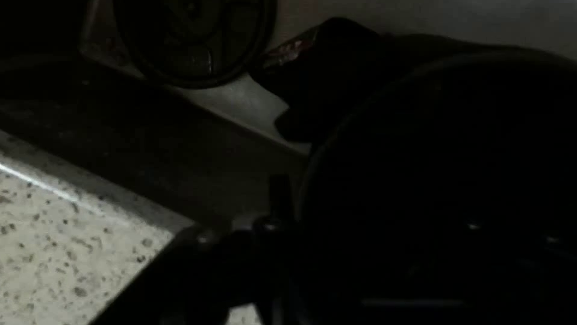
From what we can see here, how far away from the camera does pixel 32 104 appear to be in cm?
20.9

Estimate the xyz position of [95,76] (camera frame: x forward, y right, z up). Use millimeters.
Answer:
(278, -125, 56)

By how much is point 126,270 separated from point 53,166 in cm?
8.9

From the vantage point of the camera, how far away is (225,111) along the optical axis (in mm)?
301

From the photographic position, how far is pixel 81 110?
226 mm

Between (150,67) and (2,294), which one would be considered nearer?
(2,294)

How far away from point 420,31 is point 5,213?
24.2 centimetres

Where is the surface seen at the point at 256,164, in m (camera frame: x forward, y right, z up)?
(0.253, -0.019, -0.001)

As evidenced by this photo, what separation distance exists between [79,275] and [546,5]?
285mm

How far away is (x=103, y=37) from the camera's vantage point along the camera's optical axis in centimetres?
29.3

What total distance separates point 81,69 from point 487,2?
10.07 inches

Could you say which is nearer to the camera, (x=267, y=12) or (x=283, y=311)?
(x=283, y=311)

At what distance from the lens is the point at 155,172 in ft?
0.646

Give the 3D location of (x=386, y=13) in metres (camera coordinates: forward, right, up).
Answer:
(0.274, 0.060, 0.092)

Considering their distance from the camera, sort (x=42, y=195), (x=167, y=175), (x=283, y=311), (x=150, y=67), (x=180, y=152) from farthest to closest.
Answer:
(x=150, y=67) → (x=180, y=152) → (x=167, y=175) → (x=42, y=195) → (x=283, y=311)

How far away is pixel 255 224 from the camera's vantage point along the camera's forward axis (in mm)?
125

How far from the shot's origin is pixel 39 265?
0.575 feet

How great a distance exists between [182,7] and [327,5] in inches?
3.62

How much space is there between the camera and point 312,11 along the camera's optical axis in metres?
0.278

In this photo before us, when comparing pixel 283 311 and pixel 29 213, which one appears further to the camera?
pixel 29 213

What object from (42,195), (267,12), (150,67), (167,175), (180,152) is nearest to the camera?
(42,195)

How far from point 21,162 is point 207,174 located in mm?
81

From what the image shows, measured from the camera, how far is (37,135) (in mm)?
185
